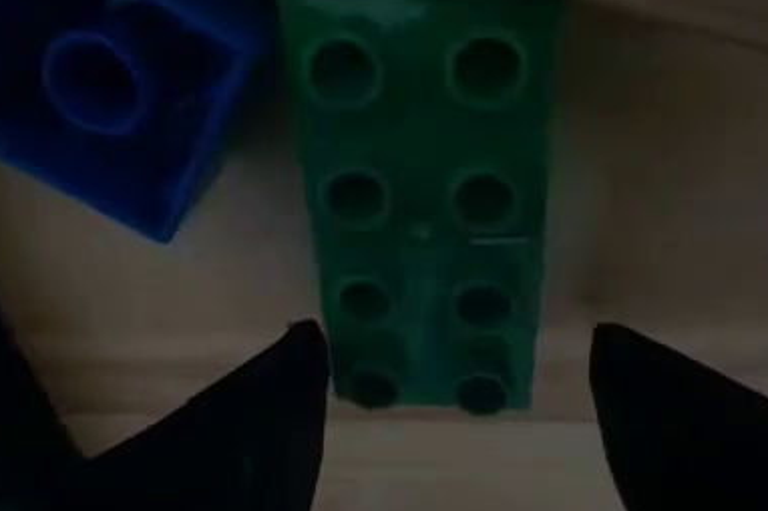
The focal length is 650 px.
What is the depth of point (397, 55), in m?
0.076
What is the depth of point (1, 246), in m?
0.122
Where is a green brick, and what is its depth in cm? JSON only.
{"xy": [419, 65], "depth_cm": 7.7}
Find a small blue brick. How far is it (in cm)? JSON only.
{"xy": [111, 47], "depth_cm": 7.7}
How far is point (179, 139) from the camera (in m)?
0.086
